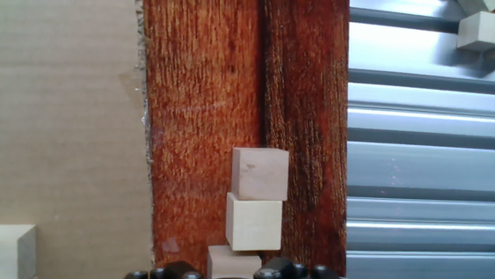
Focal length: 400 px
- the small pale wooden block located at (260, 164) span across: 35 millimetres
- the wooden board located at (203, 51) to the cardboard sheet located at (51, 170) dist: 117 millimetres
